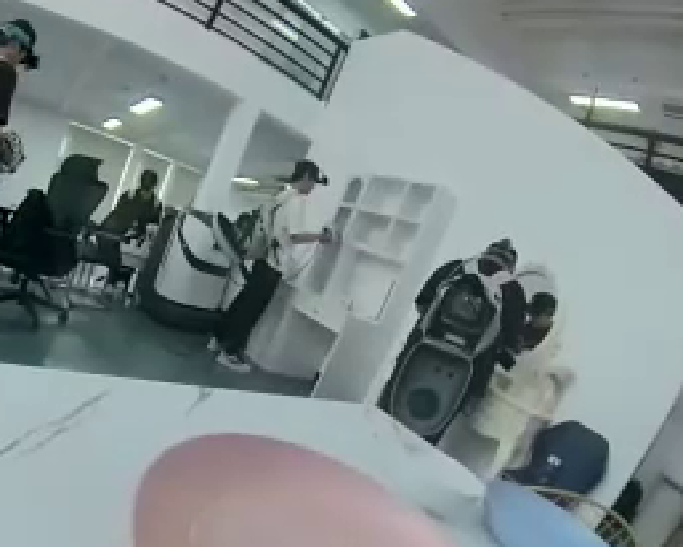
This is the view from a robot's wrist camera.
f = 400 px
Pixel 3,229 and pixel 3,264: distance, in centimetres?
23.5
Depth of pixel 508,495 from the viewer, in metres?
0.490
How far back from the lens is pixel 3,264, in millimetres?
1870
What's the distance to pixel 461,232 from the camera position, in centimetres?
305.8
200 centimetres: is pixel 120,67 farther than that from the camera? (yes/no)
Yes
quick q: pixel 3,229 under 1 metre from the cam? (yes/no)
No
